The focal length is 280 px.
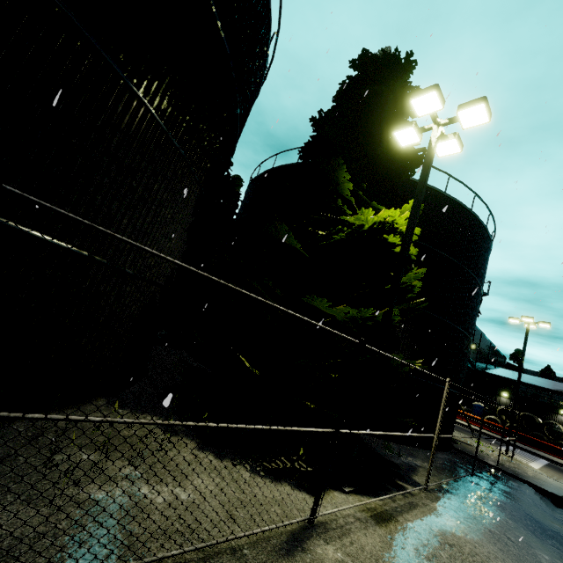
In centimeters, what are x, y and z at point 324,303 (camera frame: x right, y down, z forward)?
(105, 53, 692)

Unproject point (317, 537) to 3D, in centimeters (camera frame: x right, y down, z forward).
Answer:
(55, 398, 438)

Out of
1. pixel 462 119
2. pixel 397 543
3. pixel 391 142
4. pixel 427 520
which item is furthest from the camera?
pixel 391 142

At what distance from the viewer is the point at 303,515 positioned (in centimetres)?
479

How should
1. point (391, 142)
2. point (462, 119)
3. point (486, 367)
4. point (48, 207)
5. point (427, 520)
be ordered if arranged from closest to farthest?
point (48, 207), point (427, 520), point (462, 119), point (391, 142), point (486, 367)

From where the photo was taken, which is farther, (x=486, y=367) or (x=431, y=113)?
(x=486, y=367)

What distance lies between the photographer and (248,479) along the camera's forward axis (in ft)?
17.5

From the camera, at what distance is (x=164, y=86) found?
5734 millimetres

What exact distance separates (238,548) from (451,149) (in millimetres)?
10846

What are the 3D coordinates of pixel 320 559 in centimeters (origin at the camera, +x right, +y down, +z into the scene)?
(55, 390, 396)

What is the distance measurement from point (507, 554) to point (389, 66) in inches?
616

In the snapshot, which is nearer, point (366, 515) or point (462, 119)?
point (366, 515)

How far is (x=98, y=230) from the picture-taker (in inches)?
95.0

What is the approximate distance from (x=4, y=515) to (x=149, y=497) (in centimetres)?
156

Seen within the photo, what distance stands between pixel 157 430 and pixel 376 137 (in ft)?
37.7

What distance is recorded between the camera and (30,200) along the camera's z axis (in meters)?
2.12

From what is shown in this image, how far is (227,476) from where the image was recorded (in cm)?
520

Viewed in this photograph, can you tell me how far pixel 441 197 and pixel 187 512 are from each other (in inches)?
628

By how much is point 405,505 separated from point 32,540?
277 inches

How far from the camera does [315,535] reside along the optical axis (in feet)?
14.5

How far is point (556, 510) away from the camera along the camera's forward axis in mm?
11680

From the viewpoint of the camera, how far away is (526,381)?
40.9 m

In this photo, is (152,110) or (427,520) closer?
(152,110)
